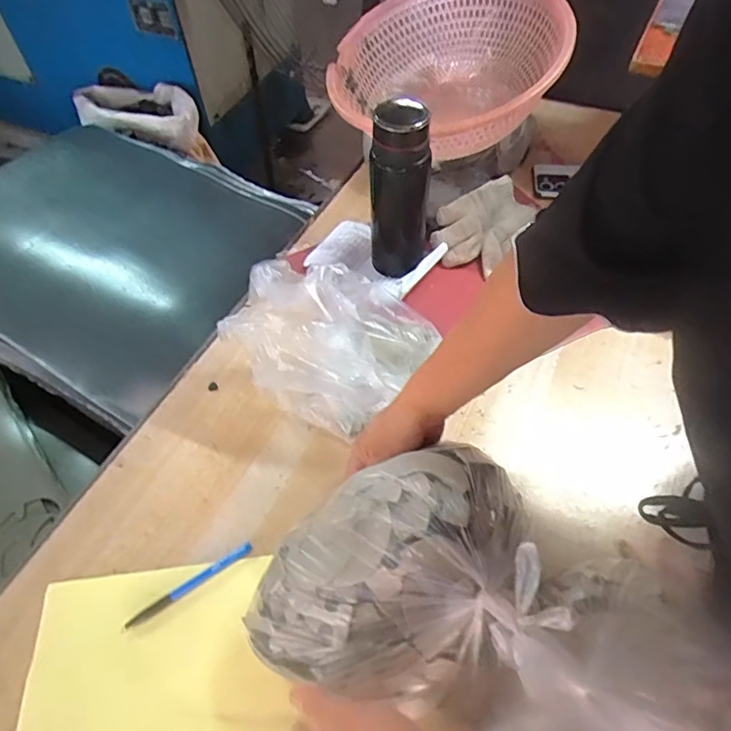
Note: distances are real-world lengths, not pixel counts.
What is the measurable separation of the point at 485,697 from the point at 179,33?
6.795 feet

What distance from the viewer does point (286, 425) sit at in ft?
2.05

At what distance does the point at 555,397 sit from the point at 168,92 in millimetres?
1771

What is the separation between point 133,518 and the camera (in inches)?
22.28

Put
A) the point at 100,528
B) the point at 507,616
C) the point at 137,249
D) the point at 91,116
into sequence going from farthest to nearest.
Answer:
the point at 91,116
the point at 137,249
the point at 100,528
the point at 507,616

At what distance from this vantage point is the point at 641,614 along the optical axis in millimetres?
397

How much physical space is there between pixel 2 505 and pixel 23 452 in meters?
0.10

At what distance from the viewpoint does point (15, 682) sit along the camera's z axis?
47.7 cm

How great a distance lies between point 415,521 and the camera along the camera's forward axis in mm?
406

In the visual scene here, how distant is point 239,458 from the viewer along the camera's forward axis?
23.78 inches

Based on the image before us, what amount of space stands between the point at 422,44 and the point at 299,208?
471 mm

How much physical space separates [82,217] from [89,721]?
42.13 inches

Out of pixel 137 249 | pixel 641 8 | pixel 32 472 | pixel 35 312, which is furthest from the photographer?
pixel 35 312

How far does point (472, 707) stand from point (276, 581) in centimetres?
17.3

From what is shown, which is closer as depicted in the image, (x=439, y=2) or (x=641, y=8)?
(x=439, y=2)

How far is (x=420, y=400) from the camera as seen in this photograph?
493mm

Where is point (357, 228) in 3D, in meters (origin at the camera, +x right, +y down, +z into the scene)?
(-0.012, -0.209, 0.820)

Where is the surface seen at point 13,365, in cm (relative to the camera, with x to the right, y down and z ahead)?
(-77.4, 0.1, 117.9)

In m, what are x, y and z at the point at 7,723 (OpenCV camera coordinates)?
(-0.306, 0.306, 0.460)

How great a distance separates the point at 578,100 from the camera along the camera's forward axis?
0.97 m

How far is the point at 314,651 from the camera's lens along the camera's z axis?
0.40 meters

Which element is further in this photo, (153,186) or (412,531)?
(153,186)

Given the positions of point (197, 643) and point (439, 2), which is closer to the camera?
point (197, 643)
